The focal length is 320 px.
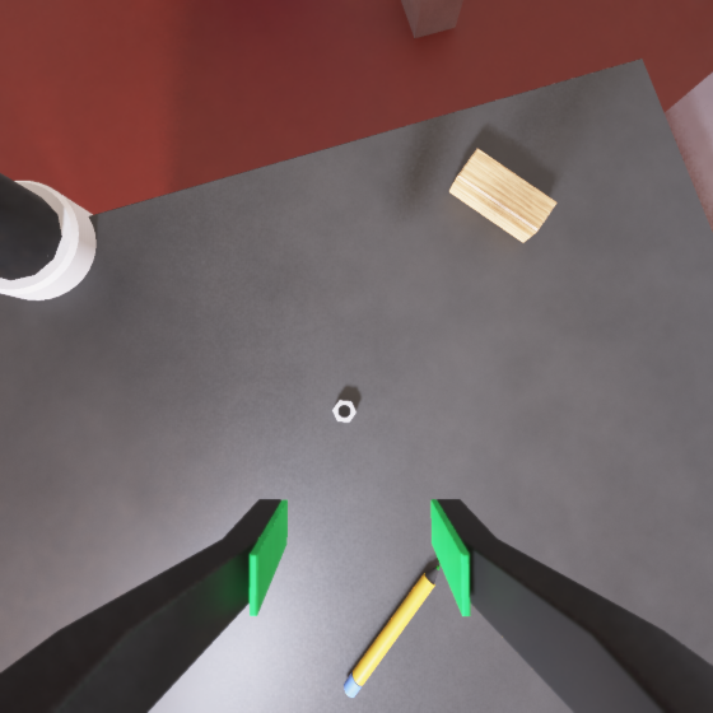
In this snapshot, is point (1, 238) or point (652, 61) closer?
point (1, 238)

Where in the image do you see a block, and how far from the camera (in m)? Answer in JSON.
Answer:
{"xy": [502, 196], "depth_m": 0.250}

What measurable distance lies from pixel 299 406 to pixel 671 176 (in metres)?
0.378

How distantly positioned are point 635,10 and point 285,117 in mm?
1280

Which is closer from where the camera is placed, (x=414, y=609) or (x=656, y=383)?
(x=414, y=609)

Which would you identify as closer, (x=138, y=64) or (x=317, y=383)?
(x=317, y=383)

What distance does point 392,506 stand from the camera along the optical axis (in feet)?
0.830

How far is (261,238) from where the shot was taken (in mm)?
266

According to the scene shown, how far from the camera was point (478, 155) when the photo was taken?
0.828 ft

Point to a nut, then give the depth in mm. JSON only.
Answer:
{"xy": [344, 418], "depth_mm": 249}

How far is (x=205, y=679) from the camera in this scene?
0.240 metres

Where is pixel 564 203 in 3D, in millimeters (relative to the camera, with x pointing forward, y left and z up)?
(275, -179, 132)

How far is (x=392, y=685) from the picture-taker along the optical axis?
0.798 ft

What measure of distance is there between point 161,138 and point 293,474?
4.148ft

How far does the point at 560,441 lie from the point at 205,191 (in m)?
0.359

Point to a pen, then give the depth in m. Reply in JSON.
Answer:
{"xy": [390, 633], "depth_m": 0.236}

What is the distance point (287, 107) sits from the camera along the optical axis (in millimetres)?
1055

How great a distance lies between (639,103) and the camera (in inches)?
11.19

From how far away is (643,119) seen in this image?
0.929ft

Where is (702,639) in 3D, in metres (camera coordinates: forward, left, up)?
(0.251, -0.272, -0.223)
